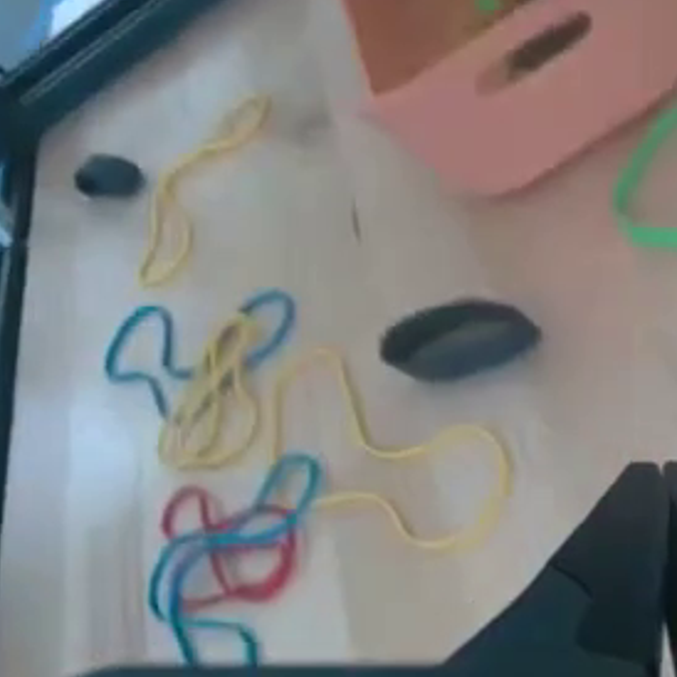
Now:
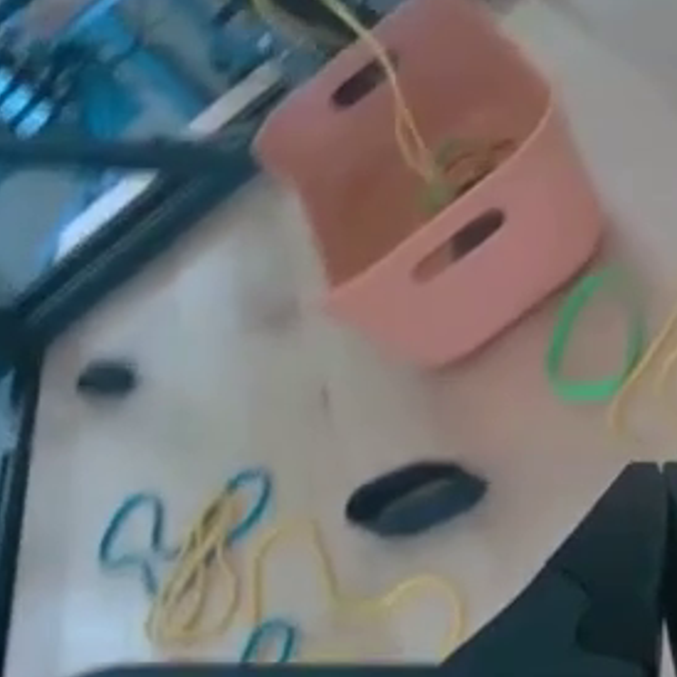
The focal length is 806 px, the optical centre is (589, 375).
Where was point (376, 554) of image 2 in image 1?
[412, 397]
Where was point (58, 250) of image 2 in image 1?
[52, 27]
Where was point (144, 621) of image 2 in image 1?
[156, 443]
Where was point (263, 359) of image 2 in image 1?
[286, 171]
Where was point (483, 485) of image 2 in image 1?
[537, 332]
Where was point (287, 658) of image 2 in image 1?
[312, 497]
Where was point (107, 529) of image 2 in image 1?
[113, 341]
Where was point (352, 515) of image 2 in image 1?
[385, 352]
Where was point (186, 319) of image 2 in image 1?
[199, 119]
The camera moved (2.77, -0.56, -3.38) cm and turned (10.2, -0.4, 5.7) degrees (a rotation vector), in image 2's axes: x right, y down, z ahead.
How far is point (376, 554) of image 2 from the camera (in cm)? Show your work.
Match in image 1: (412, 397)
Lens distortion: small
With the camera's turn undone = (412, 397) rotated by (-10.2, 0.4, -5.7) degrees = (424, 560)
Disparity in x = 424 - 376 = 48 px
Pixels from centre = 424 - 589 = -165 px
Depth = (focal length * move right - pixels from centre * move ahead) / disparity = (806 * 2.77 - (-165) * (-3.38)) / 48 = (2232.62 - 557.7) / 48 = 1674.92 / 48 = 34.9 cm
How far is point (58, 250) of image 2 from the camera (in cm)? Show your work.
Match in image 1: (52, 27)
Lens distortion: too large to triangulate
Depth: about 66.1 cm
